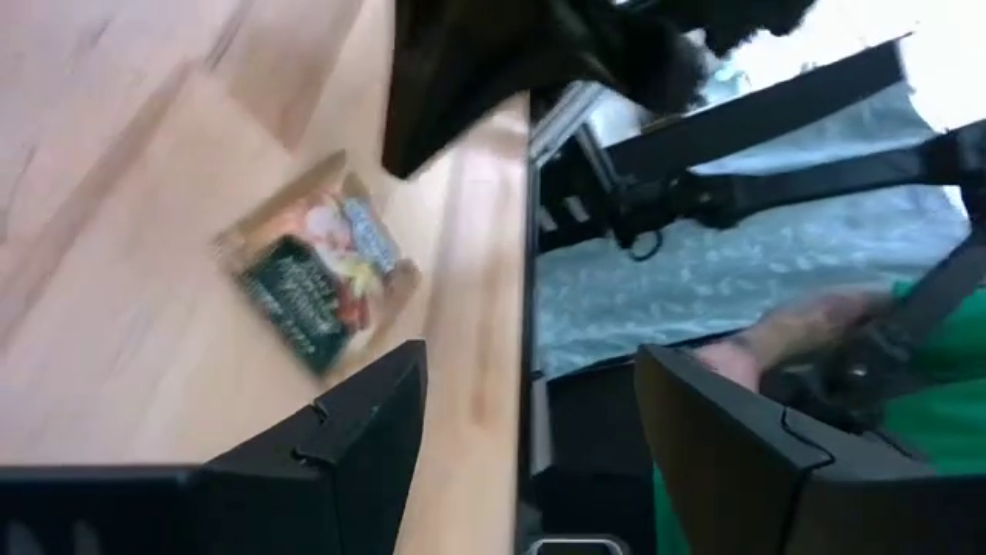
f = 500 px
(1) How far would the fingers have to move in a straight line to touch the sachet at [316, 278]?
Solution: Around 9.6 centimeters to the sachet at [316, 278].
